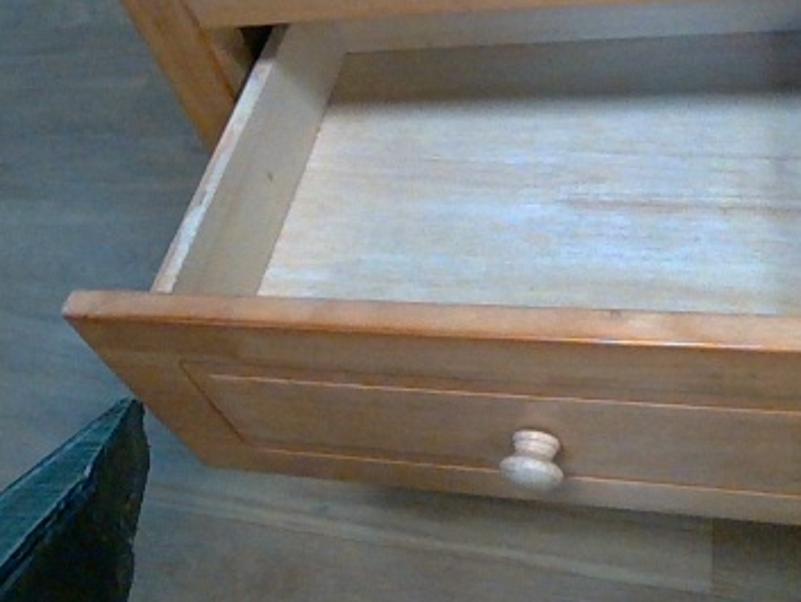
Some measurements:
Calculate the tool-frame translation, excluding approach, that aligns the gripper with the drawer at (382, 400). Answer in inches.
left by 1.0in / down by 6.6in
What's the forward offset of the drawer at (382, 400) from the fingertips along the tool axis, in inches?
~7.7in
